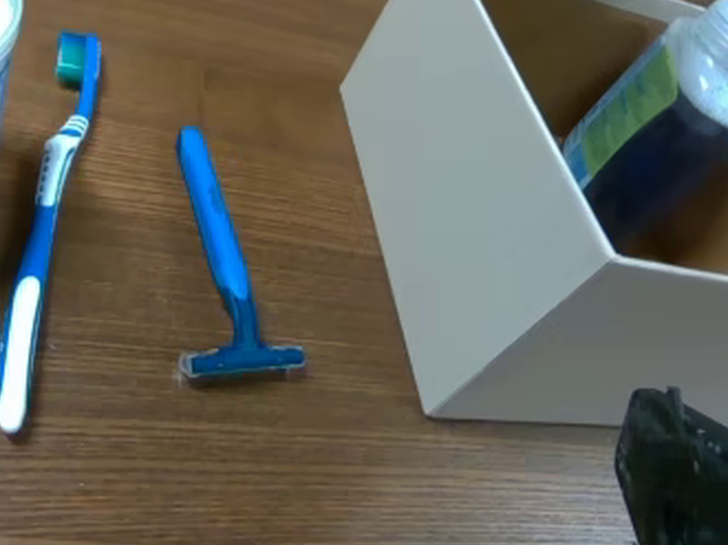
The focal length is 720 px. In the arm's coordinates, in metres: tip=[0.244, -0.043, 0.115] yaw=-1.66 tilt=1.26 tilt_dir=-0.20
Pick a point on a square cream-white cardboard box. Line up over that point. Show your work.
Square cream-white cardboard box: pixel (550, 323)
Going straight down, the gripper lands: below the picture
Error right in the picture ≈ 0.107 m
Error up in the picture ≈ 0.077 m
Picture right, in the arm's axes = (cos(yaw), sin(yaw)) = (cos(-1.66), sin(-1.66)) = (-0.089, -0.996)
Picture up, in the arm's axes = (-sin(yaw), cos(yaw)) = (0.996, -0.089)
Move = error right × picture right + error up × picture up = 0.107 × (-0.089, -0.996) + 0.077 × (0.996, -0.089) = (0.067, -0.113) m
New position = tip + move = (0.244, -0.043) + (0.067, -0.113) = (0.311, -0.156) m
Distance to move = √(0.067² + (-0.113)²) = 0.131 m
Lined up before the move (within 0.02 m)? 0.131 ≥ 0.02, so no
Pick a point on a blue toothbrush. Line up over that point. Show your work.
Blue toothbrush: pixel (80, 47)
Going straight down, the gripper lands: below the picture
Error right in the picture ≈ -0.052 m
Error up in the picture ≈ 0.221 m
Picture right, in the arm's axes = (cos(yaw), sin(yaw)) = (cos(-1.66), sin(-1.66)) = (-0.089, -0.996)
Picture up, in the arm's axes = (-sin(yaw), cos(yaw)) = (0.996, -0.089)
Move = error right × picture right + error up × picture up = -0.052 × (-0.089, -0.996) + 0.221 × (0.996, -0.089) = (0.225, 0.032) m
New position = tip + move = (0.244, -0.043) + (0.225, 0.032) = (0.469, -0.011) m
Distance to move = √(0.225² + 0.032²) = 0.227 m
Lined up before the move (within 0.02 m)? 0.227 ≥ 0.02, so no
